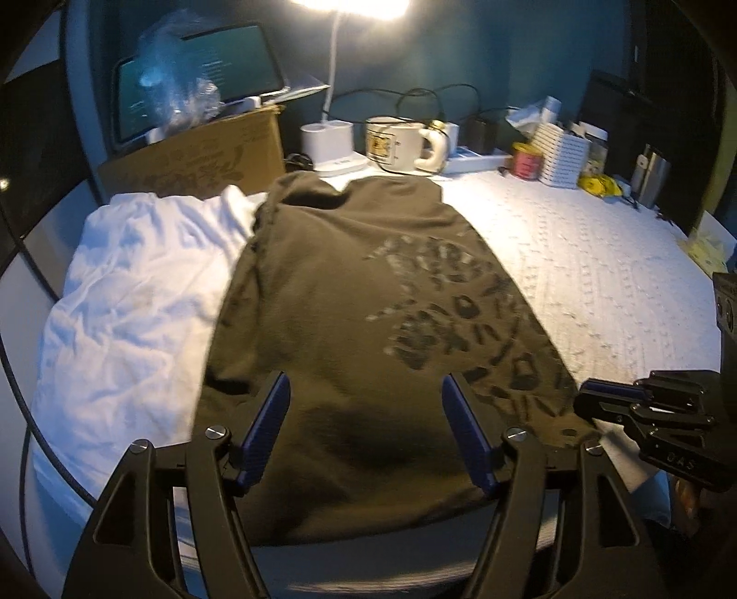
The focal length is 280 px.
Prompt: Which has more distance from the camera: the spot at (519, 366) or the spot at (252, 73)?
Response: the spot at (252, 73)

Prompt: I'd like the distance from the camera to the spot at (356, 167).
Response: 422 mm

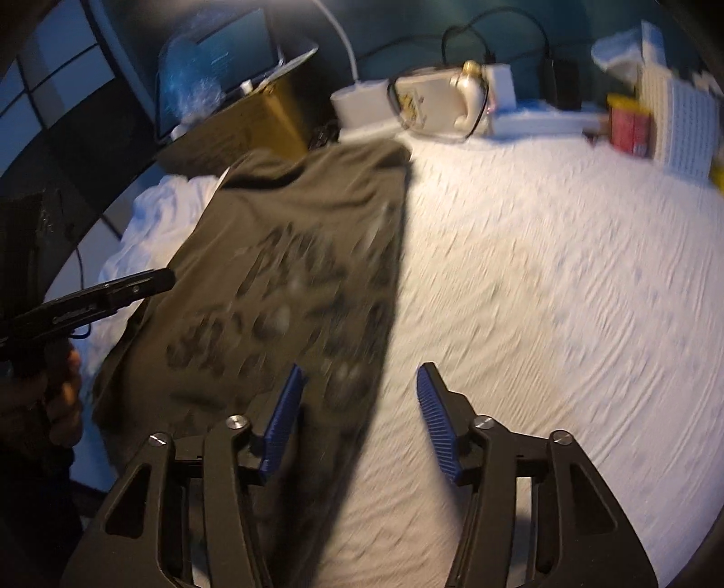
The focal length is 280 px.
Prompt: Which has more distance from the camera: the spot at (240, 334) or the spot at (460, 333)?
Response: the spot at (240, 334)

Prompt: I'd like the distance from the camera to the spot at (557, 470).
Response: 49 mm

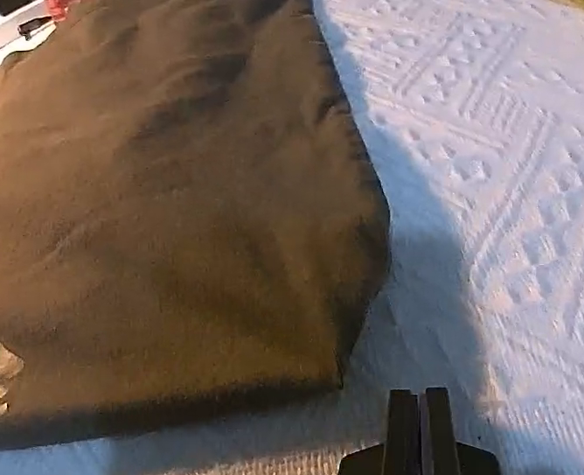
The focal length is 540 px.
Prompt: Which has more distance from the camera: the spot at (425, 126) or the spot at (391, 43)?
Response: the spot at (391, 43)

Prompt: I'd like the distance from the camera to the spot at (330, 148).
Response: 199 mm

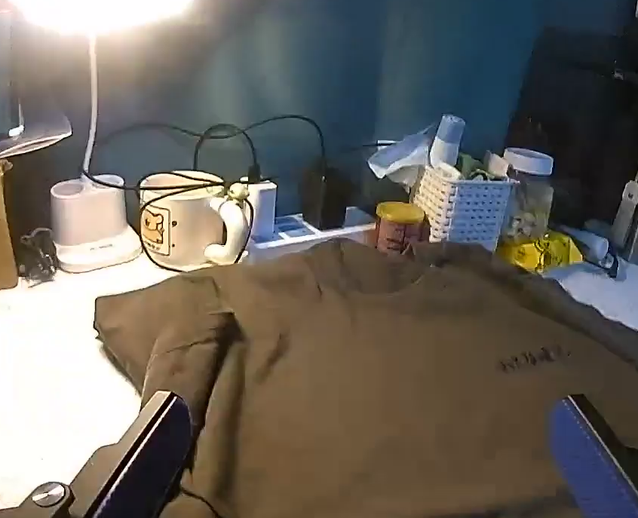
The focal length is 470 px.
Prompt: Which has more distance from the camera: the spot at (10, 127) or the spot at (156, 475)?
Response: the spot at (10, 127)

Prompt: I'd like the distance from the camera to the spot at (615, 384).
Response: 334 mm

